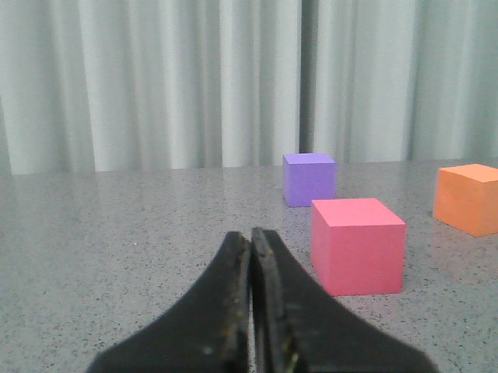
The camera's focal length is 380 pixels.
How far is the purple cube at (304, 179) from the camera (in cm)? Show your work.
Physical span ≈ 7.2 cm
Opposite edges: (282, 179), (335, 179)
Apparent span = 335 − 282 = 53 px
Depth = focal length × physical span ÷ apparent span = 380 × 7.2 ÷ 53 = 51.6 cm
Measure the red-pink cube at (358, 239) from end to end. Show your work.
Physical span ≈ 8.4 cm
Opposite edges: (358, 198), (358, 294)
Apparent span = 294 − 198 = 96 px
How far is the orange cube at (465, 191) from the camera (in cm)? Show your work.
Physical span ≈ 8.0 cm
Opposite edges: (465, 165), (465, 231)
Apparent span = 231 − 165 = 66 px
Depth = focal length × physical span ÷ apparent span = 380 × 8.0 ÷ 66 = 46.1 cm
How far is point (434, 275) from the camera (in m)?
0.338
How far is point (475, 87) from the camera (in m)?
0.743
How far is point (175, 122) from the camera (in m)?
0.702
